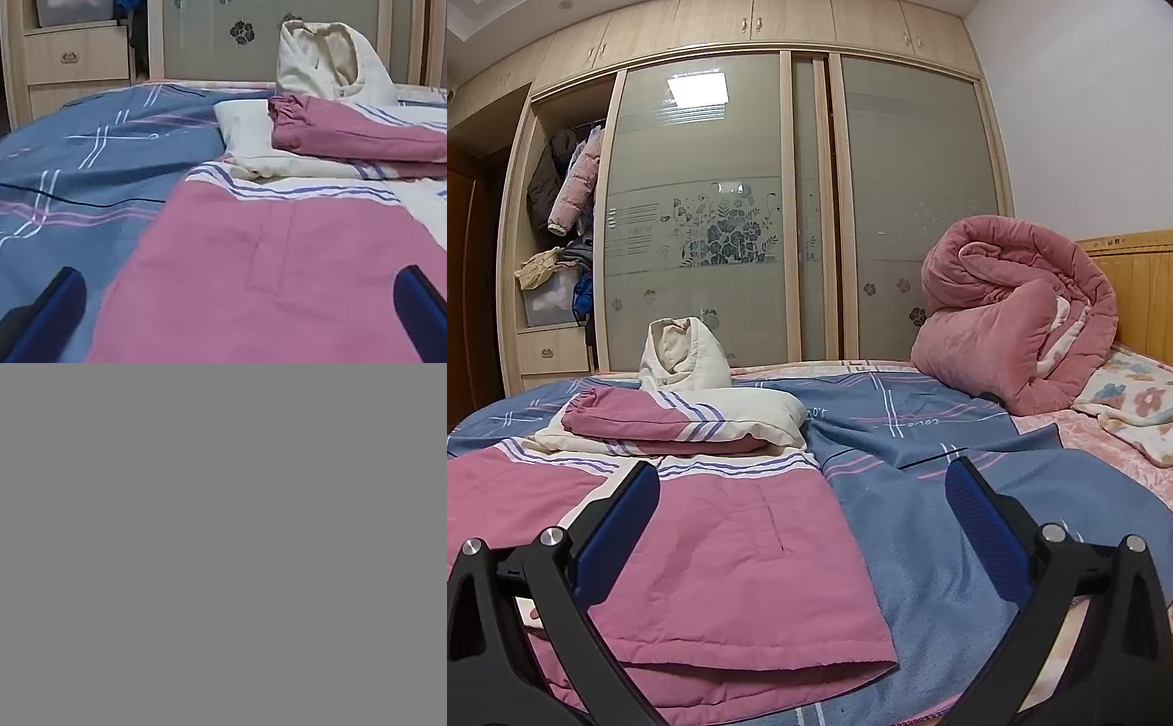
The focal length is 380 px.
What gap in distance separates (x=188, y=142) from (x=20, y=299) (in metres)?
0.379

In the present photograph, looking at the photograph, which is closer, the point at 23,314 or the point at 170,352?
the point at 23,314

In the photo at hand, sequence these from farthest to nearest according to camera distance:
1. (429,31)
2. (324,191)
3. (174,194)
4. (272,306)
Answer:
(429,31) > (324,191) > (174,194) > (272,306)

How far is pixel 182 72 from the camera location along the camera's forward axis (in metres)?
1.217

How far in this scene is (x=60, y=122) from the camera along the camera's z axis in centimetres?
67.8

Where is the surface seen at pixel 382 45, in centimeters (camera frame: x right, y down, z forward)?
(54.5, -46.6, 114.1)

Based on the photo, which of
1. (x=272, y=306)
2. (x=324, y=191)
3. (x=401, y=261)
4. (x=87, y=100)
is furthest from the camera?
(x=87, y=100)

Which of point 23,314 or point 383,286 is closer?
point 23,314

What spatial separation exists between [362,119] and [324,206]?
19.0 cm

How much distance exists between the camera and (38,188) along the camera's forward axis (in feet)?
1.260

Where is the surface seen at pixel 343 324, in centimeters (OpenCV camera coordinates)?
(7.0, 8.6, 20.2)

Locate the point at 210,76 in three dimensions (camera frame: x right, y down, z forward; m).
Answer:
(-0.044, -0.351, 1.222)

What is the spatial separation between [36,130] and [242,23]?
0.770 meters

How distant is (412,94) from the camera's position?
101.9 cm

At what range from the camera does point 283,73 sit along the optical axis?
737 millimetres

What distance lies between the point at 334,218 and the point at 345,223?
1.2cm

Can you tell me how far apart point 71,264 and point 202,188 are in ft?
0.475

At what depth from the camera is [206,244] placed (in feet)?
0.857

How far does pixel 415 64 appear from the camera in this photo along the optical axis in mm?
1189

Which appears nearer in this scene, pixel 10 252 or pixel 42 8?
pixel 10 252

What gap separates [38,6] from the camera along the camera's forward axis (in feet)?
3.923

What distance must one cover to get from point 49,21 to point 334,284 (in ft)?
4.612

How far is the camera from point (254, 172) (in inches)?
17.47
